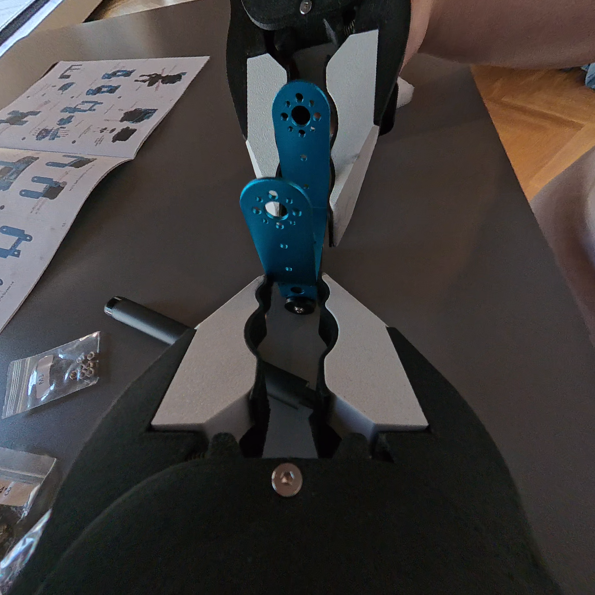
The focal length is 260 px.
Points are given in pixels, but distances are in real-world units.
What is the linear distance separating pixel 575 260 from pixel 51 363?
0.380 meters

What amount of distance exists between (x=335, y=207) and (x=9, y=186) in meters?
0.349

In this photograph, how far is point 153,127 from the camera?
29.9 centimetres

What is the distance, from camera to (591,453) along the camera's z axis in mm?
122

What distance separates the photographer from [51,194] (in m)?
0.253

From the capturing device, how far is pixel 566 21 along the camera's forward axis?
192 mm

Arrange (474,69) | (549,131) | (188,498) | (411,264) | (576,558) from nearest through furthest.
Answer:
(188,498), (576,558), (411,264), (549,131), (474,69)

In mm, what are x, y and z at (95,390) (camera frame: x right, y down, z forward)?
(-134, 62, 169)

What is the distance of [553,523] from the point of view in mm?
113

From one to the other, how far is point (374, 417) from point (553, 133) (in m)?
2.457

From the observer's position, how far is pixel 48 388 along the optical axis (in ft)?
0.570

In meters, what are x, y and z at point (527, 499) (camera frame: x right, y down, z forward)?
(0.106, 0.093, 0.118)

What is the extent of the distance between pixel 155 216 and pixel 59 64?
1.458 ft

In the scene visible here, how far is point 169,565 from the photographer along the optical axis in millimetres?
40

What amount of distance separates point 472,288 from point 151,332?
211 millimetres

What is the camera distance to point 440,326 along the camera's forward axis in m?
0.158

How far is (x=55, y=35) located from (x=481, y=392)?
0.862 metres

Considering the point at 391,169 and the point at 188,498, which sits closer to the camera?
the point at 188,498

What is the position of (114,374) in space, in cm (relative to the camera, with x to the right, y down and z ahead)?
(-12.4, 5.2, 17.3)

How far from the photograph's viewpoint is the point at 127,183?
10.36 inches

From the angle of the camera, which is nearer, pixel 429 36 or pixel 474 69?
pixel 429 36

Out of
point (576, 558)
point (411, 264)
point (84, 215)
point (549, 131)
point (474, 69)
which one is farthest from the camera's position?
point (474, 69)
